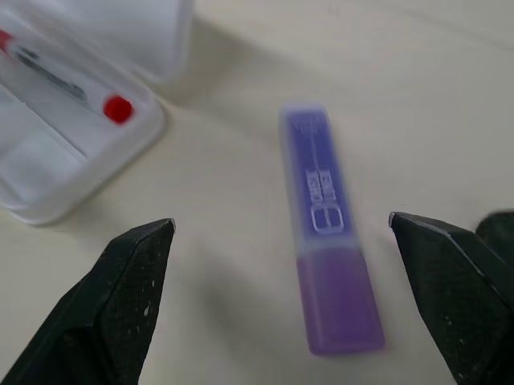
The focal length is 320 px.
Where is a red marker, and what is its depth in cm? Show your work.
Position in the image: (93, 95)
Opposite edges: (57, 88), (69, 67)
Size in pixels = √((69 − 57)² + (88 − 67)²) = 24 px
Physical size ≈ 1.4 cm
Distance = focal length × physical size ÷ size in pixels = 320 × 1.4 ÷ 24 = 18.7 cm
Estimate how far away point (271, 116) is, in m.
0.173
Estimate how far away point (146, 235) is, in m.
0.080
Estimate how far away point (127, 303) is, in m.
0.066
